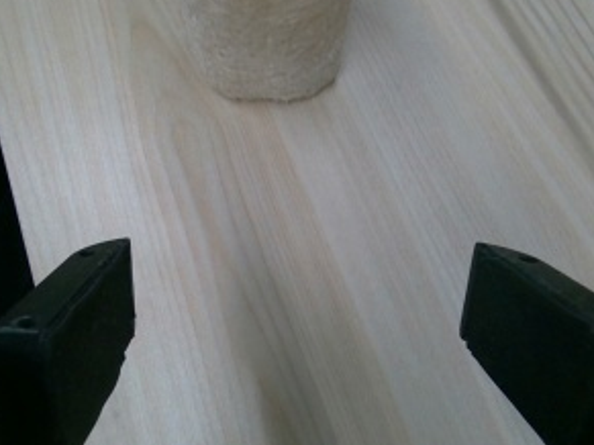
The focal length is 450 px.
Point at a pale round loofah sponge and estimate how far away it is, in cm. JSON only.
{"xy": [266, 31], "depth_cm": 13.9}
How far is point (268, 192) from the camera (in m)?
0.17
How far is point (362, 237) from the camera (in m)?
0.16
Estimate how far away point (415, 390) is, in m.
0.15
